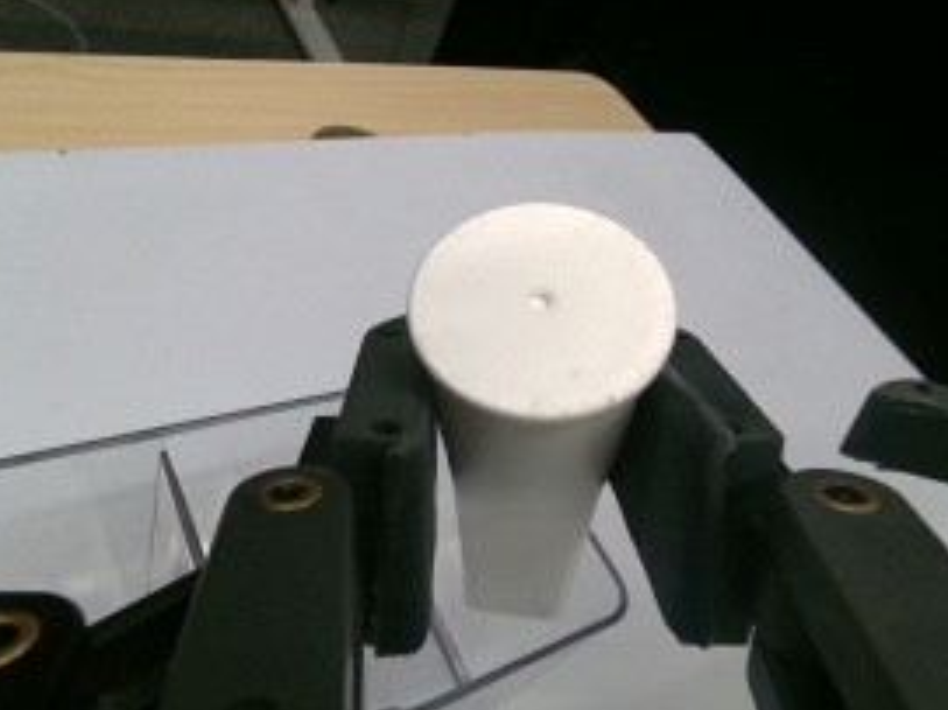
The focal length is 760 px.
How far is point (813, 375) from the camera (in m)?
0.397
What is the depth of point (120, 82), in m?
0.375
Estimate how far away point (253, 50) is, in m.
1.516
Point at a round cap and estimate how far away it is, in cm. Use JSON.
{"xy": [540, 295], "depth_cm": 9.6}
